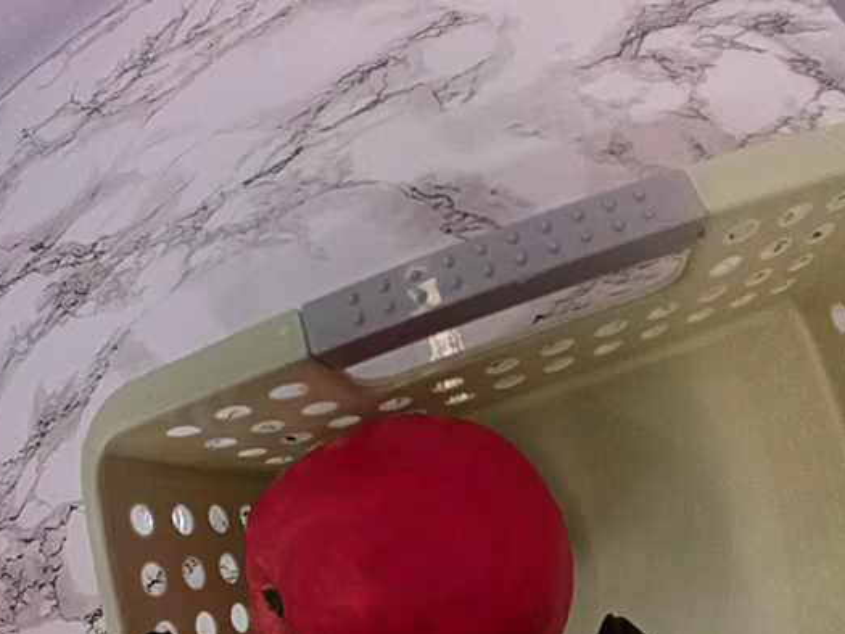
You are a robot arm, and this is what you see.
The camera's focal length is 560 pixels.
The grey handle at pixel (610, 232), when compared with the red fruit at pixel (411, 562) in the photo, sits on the right.
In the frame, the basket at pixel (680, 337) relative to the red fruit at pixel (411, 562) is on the right.
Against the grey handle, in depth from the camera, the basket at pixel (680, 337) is farther.
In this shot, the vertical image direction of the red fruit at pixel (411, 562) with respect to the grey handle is down.
